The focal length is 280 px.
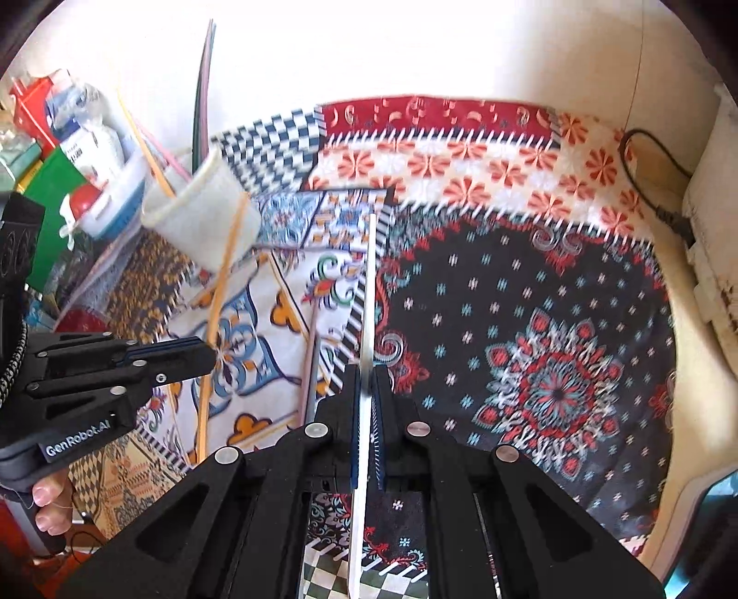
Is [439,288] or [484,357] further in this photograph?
[439,288]

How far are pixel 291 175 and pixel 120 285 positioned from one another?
30.7 centimetres

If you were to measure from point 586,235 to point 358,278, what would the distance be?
0.621 feet

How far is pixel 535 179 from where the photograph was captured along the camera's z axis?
0.20 m

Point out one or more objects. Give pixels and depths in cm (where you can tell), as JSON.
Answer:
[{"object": "white chopstick", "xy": [369, 286]}, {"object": "cup", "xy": [208, 217], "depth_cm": 19.8}, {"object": "black cable", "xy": [673, 220]}, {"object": "orange chopstick", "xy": [222, 286], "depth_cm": 24.0}]

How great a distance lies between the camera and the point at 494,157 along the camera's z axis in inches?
8.87

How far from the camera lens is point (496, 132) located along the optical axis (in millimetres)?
218

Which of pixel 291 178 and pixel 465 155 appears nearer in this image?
pixel 465 155

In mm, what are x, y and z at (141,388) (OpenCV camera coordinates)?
(-99, 38, 96)

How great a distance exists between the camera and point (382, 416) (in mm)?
85

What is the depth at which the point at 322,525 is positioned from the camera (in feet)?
0.45

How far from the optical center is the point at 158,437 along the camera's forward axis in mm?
191

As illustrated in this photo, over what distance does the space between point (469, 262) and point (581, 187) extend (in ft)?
0.50

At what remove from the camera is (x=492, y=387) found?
150 millimetres

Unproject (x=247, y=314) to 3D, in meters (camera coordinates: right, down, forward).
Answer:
(-0.092, 0.009, 0.219)

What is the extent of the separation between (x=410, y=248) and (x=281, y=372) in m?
0.13

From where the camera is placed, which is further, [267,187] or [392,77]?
[267,187]

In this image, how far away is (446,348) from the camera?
16.9 cm
